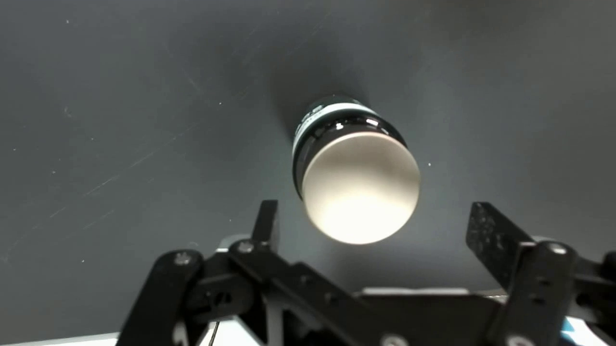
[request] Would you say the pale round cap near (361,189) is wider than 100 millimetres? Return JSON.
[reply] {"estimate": false}
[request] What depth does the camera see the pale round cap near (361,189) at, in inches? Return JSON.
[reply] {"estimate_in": 6.2}
